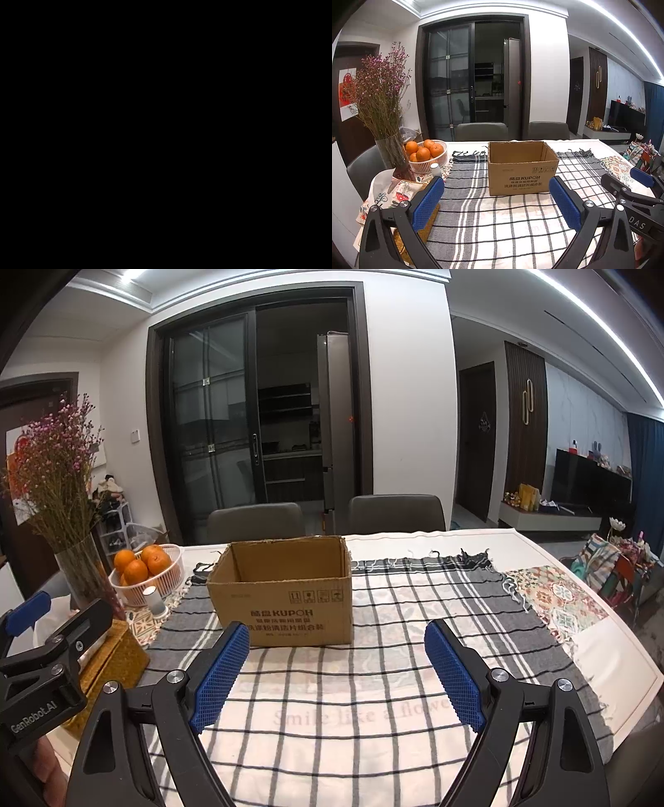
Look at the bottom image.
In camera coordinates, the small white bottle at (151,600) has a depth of 48 centimeters.
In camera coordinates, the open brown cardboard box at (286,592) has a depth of 37 centimeters.
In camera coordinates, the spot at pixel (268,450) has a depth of 341 centimeters.
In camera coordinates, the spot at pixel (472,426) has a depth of 289 centimeters.
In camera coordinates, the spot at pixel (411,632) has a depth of 45 centimeters.
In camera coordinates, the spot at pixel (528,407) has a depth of 181 centimeters.
